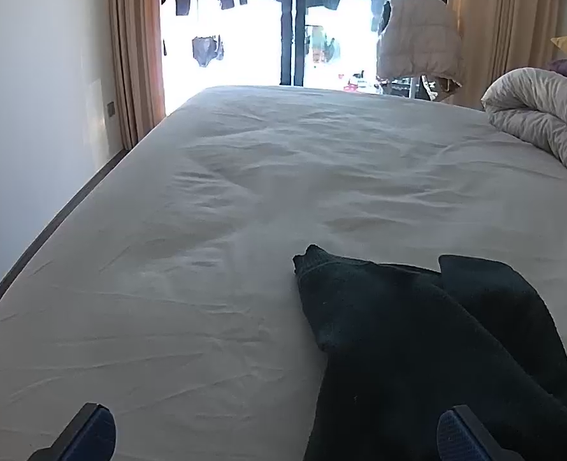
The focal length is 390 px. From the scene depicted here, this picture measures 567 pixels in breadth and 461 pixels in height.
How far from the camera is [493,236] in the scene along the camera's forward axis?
488 mm

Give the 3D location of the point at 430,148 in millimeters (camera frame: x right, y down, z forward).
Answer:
(326, -191, 825)

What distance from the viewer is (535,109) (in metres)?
1.169

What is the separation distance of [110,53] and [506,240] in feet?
6.985

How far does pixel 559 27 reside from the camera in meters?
2.255

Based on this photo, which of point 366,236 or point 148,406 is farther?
point 366,236

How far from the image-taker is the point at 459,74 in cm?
202.1

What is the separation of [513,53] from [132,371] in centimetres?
306.6

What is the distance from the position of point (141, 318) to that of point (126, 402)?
0.081 m

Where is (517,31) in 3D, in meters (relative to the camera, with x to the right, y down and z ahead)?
(1.662, -1.531, 2.219)

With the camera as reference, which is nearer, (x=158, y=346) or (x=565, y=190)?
(x=158, y=346)

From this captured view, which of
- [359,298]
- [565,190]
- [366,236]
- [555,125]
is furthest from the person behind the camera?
[555,125]

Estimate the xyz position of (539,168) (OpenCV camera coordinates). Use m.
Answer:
(0.668, -0.191, 0.868)

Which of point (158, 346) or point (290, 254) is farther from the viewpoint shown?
point (290, 254)

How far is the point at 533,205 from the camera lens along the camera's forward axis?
62.0 cm

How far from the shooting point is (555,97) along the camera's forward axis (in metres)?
1.019

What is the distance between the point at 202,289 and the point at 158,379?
0.336ft

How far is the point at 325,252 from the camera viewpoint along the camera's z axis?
1.328ft

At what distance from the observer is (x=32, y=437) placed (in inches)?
7.91

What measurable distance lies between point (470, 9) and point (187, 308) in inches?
106.81

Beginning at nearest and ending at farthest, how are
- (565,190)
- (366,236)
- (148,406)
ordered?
(148,406)
(366,236)
(565,190)

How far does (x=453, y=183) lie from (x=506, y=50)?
2.442 m

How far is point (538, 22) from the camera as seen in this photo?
89.09 inches
